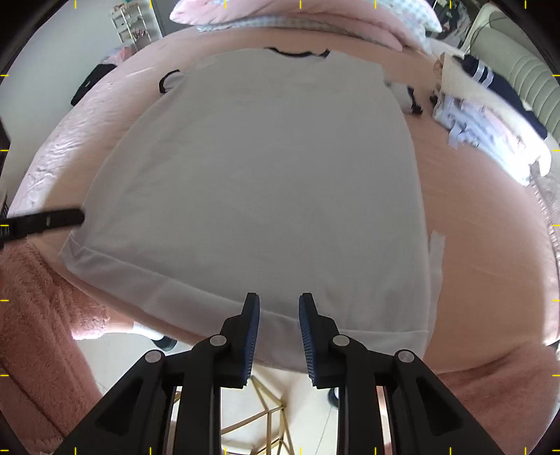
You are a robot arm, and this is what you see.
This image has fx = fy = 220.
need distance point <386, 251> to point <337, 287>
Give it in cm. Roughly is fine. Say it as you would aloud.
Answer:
Six centimetres.
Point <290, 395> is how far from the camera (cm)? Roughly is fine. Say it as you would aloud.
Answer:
Fifty-eight centimetres.
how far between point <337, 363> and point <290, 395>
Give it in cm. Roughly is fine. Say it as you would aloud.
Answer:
Sixty-seven centimetres.
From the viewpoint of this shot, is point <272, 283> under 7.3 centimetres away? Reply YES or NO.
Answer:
NO.
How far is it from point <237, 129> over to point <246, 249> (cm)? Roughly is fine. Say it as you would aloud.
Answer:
Fifteen centimetres.
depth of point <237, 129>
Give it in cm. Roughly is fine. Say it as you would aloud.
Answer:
Twenty-two centimetres.
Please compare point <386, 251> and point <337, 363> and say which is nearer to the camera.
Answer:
Point <337, 363>.
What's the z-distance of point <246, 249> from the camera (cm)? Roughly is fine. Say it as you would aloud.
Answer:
Seventeen centimetres.
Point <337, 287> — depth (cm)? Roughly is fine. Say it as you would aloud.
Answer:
Sixteen centimetres.
